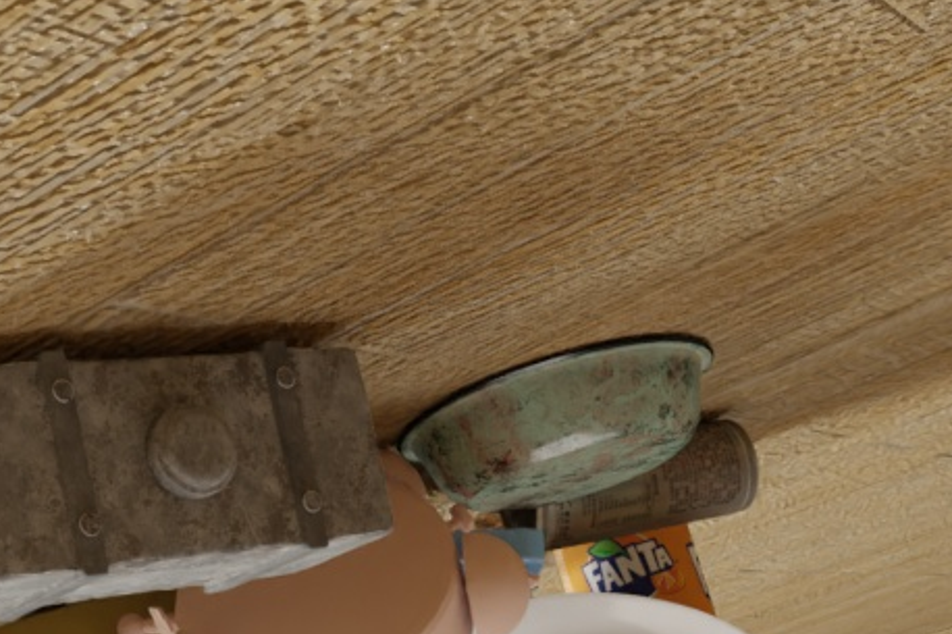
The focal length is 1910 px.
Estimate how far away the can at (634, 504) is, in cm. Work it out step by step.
Edges: (545, 548), (754, 450)
Physical span ≈ 12.5 cm
Span in pixels = √((754 - 545)² + (548 - 450)²) = 231 px
Distance = focal length · physical span / span in pixels = 1910 · 12.5 / 231 = 103.4 cm
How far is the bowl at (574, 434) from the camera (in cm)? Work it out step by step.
Edges: (402, 456), (712, 352)
Physical span ≈ 15.7 cm
Span in pixels = √((712 - 402)² + (456 - 352)²) = 327 px
Distance = focal length · physical span / span in pixels = 1910 · 15.7 / 327 = 91.7 cm
